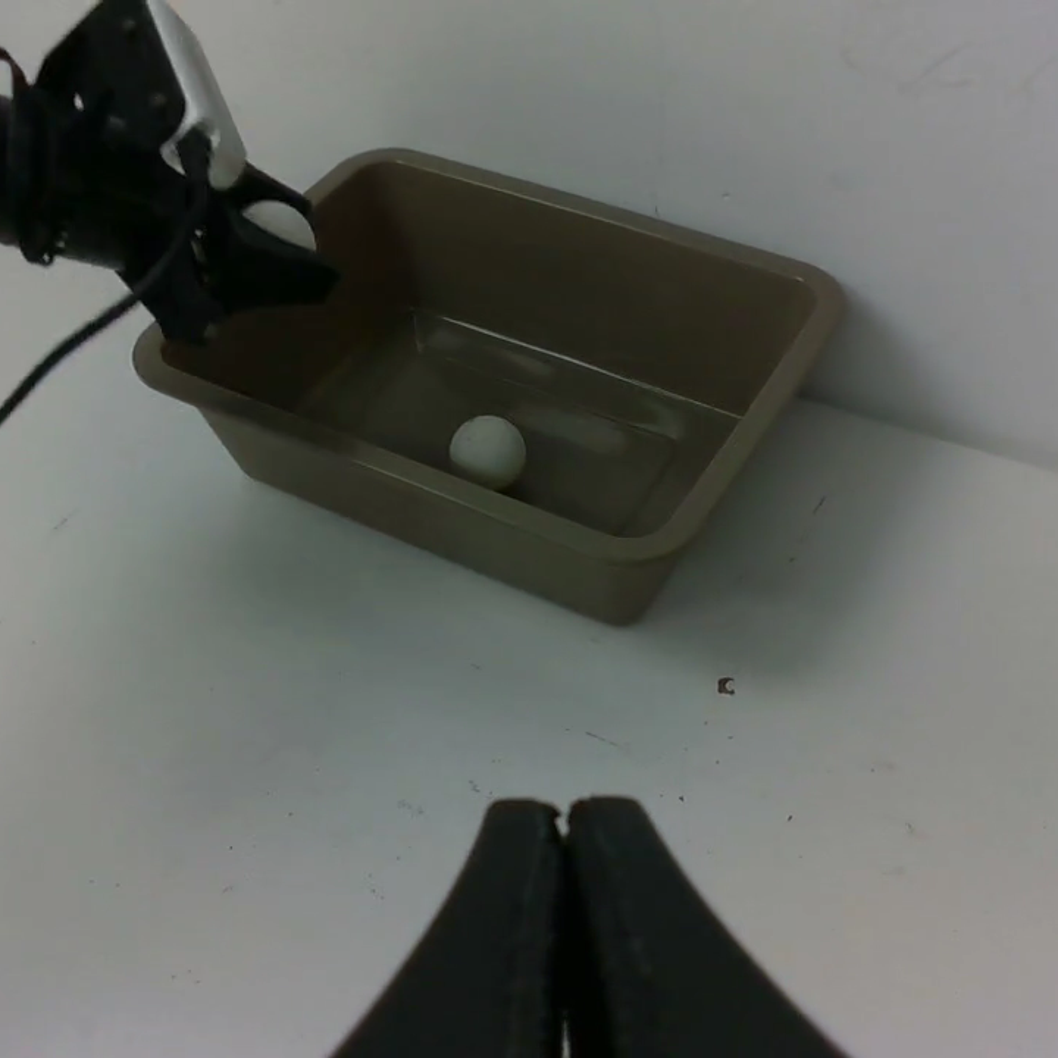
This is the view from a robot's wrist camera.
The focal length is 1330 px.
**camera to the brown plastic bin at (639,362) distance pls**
The camera is 0.77 metres from the brown plastic bin at (639,362).

